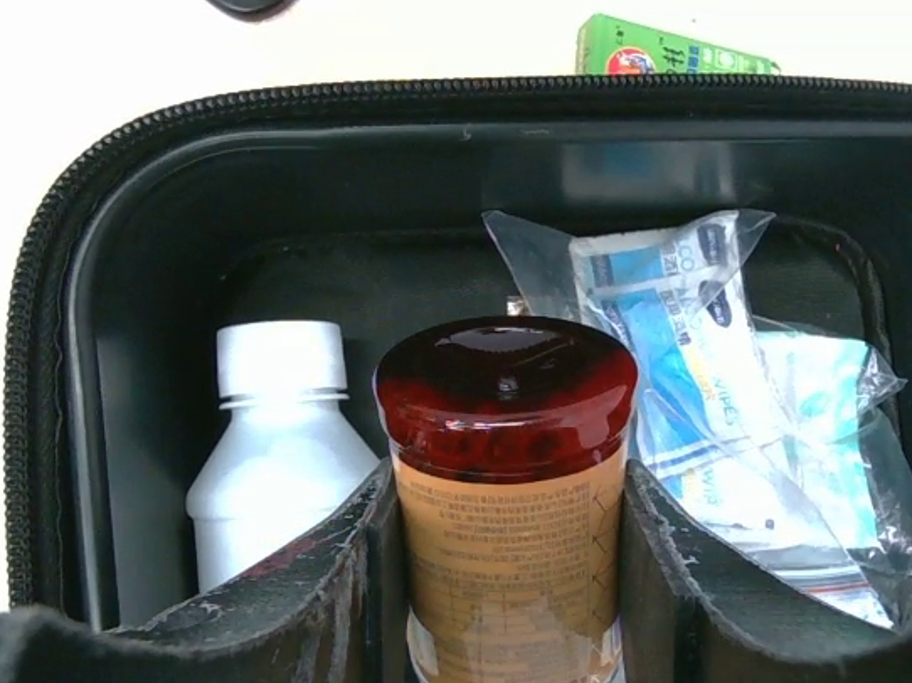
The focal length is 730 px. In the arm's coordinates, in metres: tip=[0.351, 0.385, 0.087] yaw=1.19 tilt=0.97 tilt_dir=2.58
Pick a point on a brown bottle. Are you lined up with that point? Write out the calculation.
Brown bottle: at (500, 389)
Going straight down, the gripper lands at: (519, 478)
Offset right in the picture ≈ -0.012 m
Offset up in the picture ≈ 0.016 m
Picture right, in the arm's axes = (cos(yaw), sin(yaw)) = (cos(1.19), sin(1.19)) = (0.372, 0.928)
Picture up, in the arm's axes = (-sin(yaw), cos(yaw)) = (-0.928, 0.372)
Move = offset right × picture right + offset up × picture up = -0.012 × (0.372, 0.928) + 0.016 × (-0.928, 0.372) = (-0.019, -0.005) m
Target = tip + move = (0.351, 0.385) + (-0.019, -0.005) = (0.332, 0.380) m
Length of the move = √((-0.019)² + (-0.005)²) = 0.01965 m
Lined up (within 0.02 m)? 0.01965 < 0.02, so yes
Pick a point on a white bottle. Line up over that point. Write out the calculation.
White bottle: at (293, 458)
Going straight down, the gripper lands at: (519, 478)
Offset right in the picture ≈ -0.045 m
Offset up in the picture ≈ 0.003 m
Picture right, in the arm's axes = (cos(yaw), sin(yaw)) = (cos(1.19), sin(1.19)) = (0.372, 0.928)
Picture up, in the arm's axes = (-sin(yaw), cos(yaw)) = (-0.928, 0.372)
Move = offset right × picture right + offset up × picture up = -0.045 × (0.372, 0.928) + 0.003 × (-0.928, 0.372) = (-0.020, -0.041) m
Target = tip + move = (0.351, 0.385) + (-0.020, -0.041) = (0.331, 0.344) m
Length of the move = √((-0.020)² + (-0.041)²) = 0.046 m
Already lined up (within 0.02 m)? 0.046 ≥ 0.02, so no
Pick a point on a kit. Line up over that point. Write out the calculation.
Kit: at (283, 204)
Going straight down, the gripper lands at: (519, 478)
Offset right in the picture ≈ -0.049 m
Offset up in the picture ≈ 0.060 m
Picture right, in the arm's axes = (cos(yaw), sin(yaw)) = (cos(1.19), sin(1.19)) = (0.372, 0.928)
Picture up, in the arm's axes = (-sin(yaw), cos(yaw)) = (-0.928, 0.372)
Move = offset right × picture right + offset up × picture up = -0.049 × (0.372, 0.928) + 0.060 × (-0.928, 0.372) = (-0.074, -0.023) m
Target = tip + move = (0.351, 0.385) + (-0.074, -0.023) = (0.277, 0.362) m
Length of the move = √((-0.074)² + (-0.023)²) = 0.077 m
Already lined up (within 0.02 m)? 0.077 ≥ 0.02, so no
